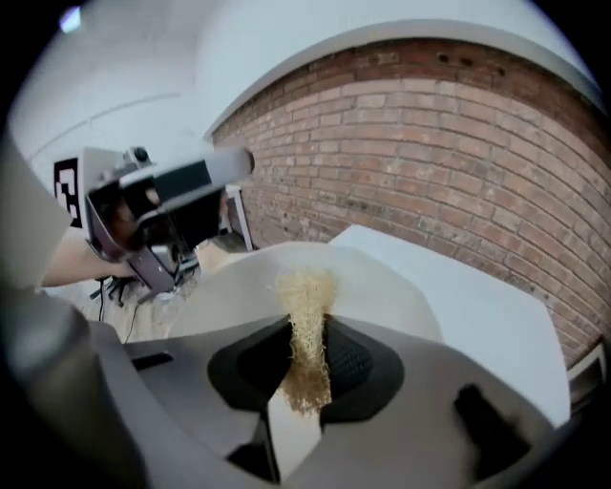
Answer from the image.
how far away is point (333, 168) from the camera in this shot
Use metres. 0.641
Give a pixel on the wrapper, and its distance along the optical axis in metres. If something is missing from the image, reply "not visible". not visible
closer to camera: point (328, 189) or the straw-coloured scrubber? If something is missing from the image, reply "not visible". straw-coloured scrubber
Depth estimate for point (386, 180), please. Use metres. 0.501
